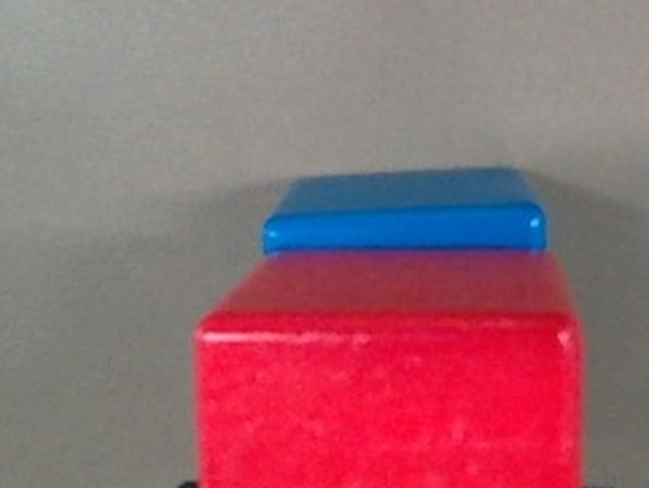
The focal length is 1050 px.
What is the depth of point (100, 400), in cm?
23.4
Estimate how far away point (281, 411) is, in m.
0.14
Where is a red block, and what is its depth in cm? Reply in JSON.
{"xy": [389, 392], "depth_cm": 13.4}
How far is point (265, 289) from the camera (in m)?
0.15
